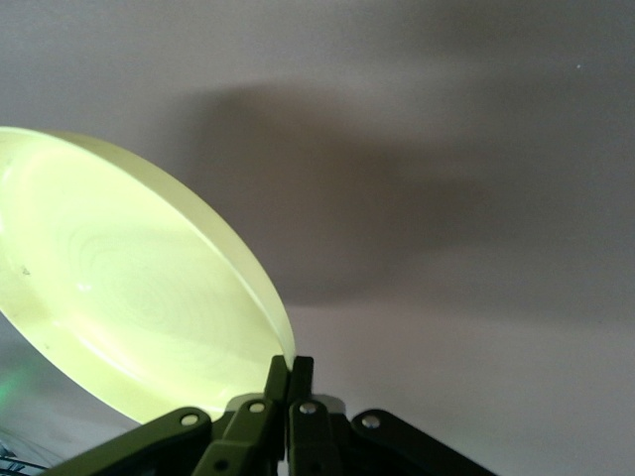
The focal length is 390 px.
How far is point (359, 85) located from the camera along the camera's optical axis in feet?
0.758

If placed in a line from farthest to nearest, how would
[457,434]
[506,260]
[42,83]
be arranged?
[457,434] → [42,83] → [506,260]

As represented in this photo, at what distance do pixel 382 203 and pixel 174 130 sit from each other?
16.3 cm

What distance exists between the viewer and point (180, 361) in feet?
0.672

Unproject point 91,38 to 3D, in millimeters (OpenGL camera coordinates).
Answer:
(-158, 140, -263)

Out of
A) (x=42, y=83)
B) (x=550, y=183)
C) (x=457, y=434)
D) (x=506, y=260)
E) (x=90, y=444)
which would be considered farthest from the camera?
(x=90, y=444)

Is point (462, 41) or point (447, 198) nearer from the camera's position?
point (462, 41)

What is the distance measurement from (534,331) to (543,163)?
13.7cm

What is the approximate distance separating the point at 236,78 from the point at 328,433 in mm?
223

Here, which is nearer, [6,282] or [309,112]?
[6,282]

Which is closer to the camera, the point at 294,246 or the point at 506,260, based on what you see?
the point at 506,260

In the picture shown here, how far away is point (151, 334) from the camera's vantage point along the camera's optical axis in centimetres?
20.0

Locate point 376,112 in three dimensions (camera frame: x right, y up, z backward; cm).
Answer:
(3.5, 7.8, -23.7)

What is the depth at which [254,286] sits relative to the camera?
13.5 centimetres

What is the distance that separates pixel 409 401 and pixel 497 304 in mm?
149

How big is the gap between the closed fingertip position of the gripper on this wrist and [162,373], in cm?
9.3

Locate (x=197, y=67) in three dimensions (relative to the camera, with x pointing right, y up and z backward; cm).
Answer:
(-8.1, 11.4, -25.3)

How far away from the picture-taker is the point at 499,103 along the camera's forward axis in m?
0.215

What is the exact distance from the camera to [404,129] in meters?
0.238

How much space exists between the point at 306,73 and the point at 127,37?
12.7 cm

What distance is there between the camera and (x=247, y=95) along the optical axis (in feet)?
0.834

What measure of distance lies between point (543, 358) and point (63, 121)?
0.431 m

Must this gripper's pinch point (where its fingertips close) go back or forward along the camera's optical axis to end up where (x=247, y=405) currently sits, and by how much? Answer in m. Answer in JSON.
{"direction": "back", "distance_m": 0.046}

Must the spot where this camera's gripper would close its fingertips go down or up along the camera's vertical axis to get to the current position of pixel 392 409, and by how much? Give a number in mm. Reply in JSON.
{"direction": "down", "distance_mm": 113}

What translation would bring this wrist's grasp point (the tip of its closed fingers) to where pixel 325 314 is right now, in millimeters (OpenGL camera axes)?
(16, -7, -179)

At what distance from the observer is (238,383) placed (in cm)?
19.9

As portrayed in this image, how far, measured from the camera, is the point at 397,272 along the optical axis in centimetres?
29.6
